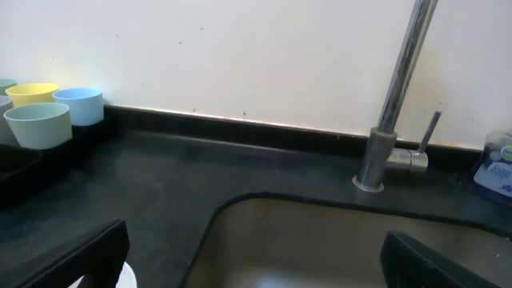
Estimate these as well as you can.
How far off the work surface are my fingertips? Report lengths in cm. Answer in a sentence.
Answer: The drop is 16.8 cm.
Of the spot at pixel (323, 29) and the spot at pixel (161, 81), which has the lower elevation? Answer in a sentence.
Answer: It's the spot at pixel (161, 81).
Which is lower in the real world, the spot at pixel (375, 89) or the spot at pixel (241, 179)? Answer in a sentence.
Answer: It's the spot at pixel (241, 179).
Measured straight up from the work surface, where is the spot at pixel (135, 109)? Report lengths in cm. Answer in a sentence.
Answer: It's 5.0 cm up.
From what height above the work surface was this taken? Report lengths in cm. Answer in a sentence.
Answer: It's 24.1 cm up.
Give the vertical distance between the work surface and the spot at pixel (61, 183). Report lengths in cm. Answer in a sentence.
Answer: Its height is 0.0 cm.
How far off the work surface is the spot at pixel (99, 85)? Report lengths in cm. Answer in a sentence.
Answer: Its height is 8.9 cm.
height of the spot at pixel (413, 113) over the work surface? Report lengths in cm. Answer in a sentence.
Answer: It's 9.6 cm up.
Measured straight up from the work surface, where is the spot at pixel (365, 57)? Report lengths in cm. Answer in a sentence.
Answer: Its height is 18.4 cm.
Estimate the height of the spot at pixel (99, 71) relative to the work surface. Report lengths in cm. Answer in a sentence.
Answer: Its height is 11.7 cm.
